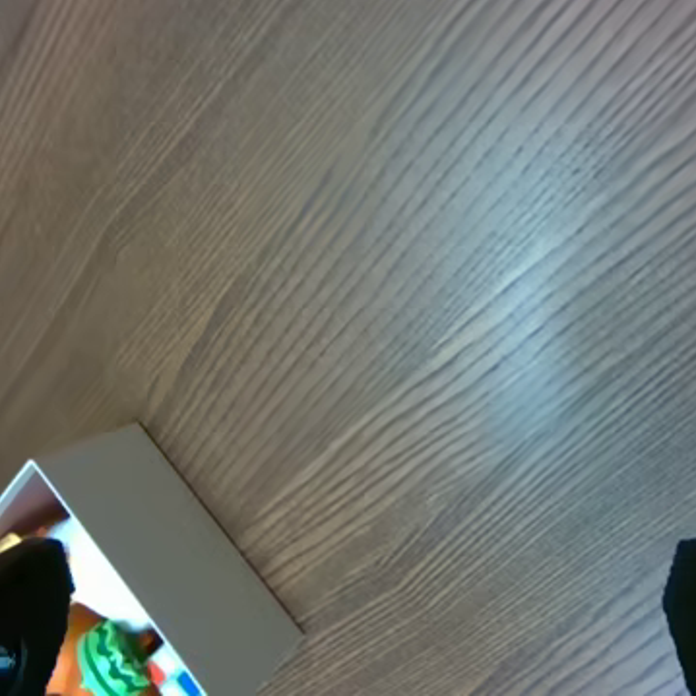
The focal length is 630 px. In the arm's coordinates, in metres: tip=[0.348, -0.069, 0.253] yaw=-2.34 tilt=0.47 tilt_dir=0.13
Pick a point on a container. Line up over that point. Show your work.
Container: at (181, 551)
Going straight down, the gripper lands at: (545, 346)
Gap right in the image ≈ -0.214 m
Gap up in the image ≈ -0.140 m
Image right, in the arm's axes = (cos(yaw), sin(yaw)) = (cos(-2.34), sin(-2.34)) = (-0.696, -0.718)
Image up, in the arm's axes = (-sin(yaw), cos(yaw)) = (0.718, -0.696)
Move = gap right × image right + gap up × image up = -0.214 × (-0.696, -0.718) + (-0.140) × (0.718, -0.696) = (0.048, 0.251) m
Target = tip + move = (0.348, -0.069) + (0.048, 0.251) = (0.396, 0.182) m
Length of the move = √(0.048² + 0.251²) = 0.256 m
Lined up before the move (within 0.02 m)? 0.256 ≥ 0.02, so no
